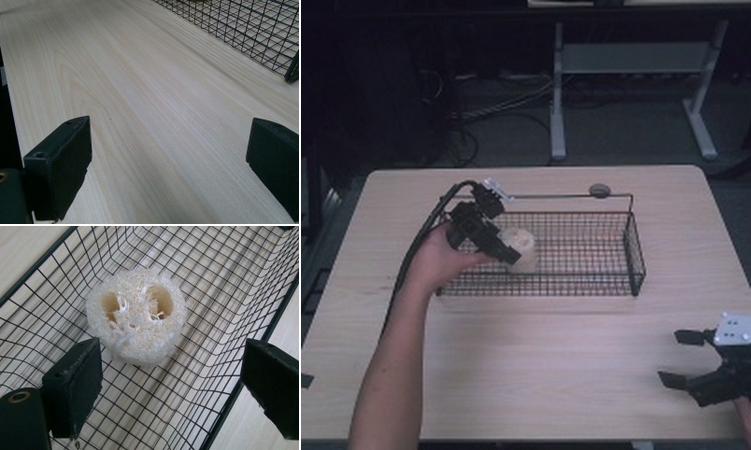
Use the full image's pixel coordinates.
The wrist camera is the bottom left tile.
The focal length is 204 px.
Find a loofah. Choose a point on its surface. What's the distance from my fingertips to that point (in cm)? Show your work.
Where the fingertips would meet: pixel (171, 351), depth ≈ 11.4 cm
Loofah: pixel (135, 315), depth ≈ 12.1 cm
Forward = object depth - fingertip depth = 12.1 - 11.4 = 0.7 cm
Right of the fingertips ≈ -2.1 cm
Down from the fingertips ≈ -2.1 cm
Straight-line distance = √(forward² + right² + down²) = √(0.7² + (-2.1)² + (-2.1)²) = 3.1 cm
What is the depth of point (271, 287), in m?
0.224
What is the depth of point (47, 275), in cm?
20.6
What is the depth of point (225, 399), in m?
0.197
